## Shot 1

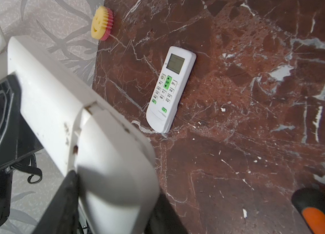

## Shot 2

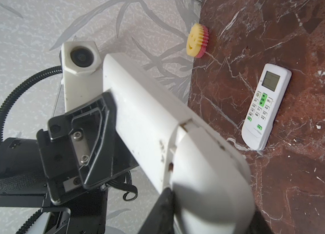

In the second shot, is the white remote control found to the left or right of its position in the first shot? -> right
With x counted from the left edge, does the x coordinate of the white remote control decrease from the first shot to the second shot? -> no
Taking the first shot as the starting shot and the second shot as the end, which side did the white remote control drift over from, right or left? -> left
